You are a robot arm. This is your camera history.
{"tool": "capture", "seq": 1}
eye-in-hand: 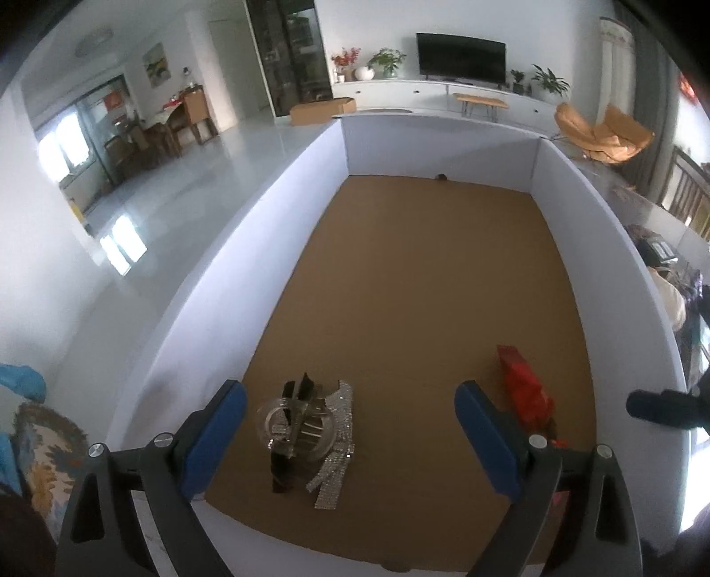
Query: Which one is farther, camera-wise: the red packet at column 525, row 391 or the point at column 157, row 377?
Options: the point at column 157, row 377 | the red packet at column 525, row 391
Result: the red packet at column 525, row 391
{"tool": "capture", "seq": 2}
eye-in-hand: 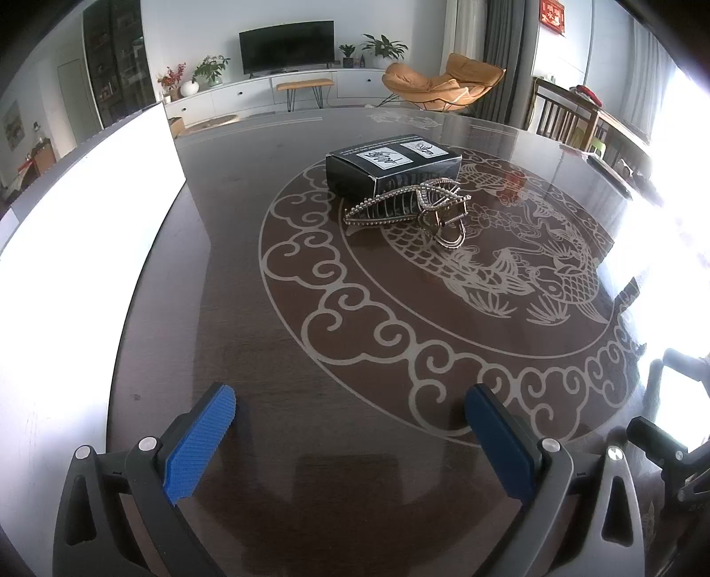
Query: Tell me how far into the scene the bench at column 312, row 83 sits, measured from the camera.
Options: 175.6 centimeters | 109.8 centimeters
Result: 175.6 centimeters
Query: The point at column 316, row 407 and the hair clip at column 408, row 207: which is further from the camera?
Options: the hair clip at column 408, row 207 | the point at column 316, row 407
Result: the hair clip at column 408, row 207
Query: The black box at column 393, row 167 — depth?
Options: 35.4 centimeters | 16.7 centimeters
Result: 16.7 centimeters
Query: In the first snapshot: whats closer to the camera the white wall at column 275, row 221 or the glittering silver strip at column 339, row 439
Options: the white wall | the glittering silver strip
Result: the glittering silver strip
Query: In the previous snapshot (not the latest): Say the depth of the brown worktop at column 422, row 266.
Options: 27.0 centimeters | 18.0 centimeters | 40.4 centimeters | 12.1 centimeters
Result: 27.0 centimeters
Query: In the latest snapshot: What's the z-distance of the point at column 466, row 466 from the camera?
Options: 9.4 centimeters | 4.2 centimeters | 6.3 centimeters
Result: 9.4 centimeters
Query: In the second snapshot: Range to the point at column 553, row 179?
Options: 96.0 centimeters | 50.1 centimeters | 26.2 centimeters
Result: 26.2 centimeters
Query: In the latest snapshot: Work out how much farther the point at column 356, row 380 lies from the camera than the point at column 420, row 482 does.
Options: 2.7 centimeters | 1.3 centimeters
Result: 2.7 centimeters
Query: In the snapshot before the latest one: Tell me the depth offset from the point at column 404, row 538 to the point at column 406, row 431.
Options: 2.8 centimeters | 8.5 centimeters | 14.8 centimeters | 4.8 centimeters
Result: 4.8 centimeters
